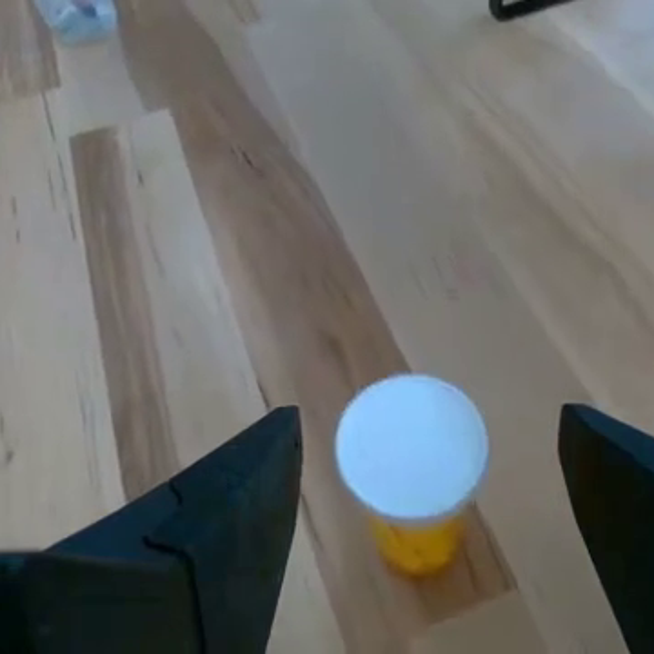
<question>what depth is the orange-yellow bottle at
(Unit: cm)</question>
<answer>approximately 10.0 centimeters</answer>
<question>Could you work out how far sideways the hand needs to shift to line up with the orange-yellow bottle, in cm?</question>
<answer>left: 0.6 centimeters</answer>
